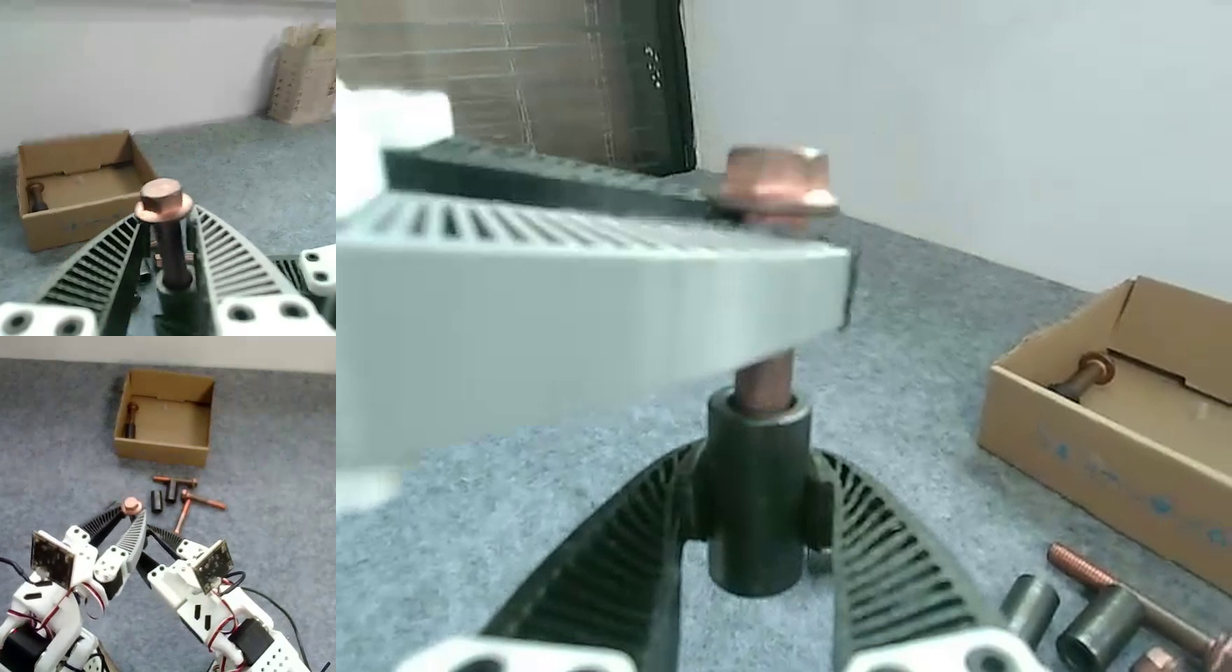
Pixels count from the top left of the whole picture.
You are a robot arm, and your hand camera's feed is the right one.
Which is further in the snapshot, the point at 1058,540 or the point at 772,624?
the point at 1058,540

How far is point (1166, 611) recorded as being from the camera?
0.24 meters

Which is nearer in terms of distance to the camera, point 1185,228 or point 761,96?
point 1185,228

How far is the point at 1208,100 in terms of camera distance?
1.284 feet

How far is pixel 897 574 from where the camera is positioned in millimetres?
89

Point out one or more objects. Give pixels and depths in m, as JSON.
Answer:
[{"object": "dark sleeve", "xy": [758, 490], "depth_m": 0.106}]

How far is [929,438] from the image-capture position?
346 mm

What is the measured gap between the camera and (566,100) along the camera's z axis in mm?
677

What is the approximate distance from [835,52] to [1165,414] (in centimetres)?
41.7

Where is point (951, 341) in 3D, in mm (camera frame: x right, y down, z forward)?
(104, 4, 431)

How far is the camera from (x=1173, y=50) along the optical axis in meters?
0.40

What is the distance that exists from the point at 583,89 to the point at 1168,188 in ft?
1.88

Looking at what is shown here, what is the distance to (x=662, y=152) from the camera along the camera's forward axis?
2.551 ft

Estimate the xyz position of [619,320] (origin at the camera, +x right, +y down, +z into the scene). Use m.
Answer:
(-0.020, -0.002, 0.069)

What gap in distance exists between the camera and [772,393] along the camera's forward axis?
10.6 cm

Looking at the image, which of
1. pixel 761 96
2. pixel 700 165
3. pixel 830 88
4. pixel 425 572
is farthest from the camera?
pixel 700 165

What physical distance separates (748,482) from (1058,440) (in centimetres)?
23.3

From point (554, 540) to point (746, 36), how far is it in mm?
545
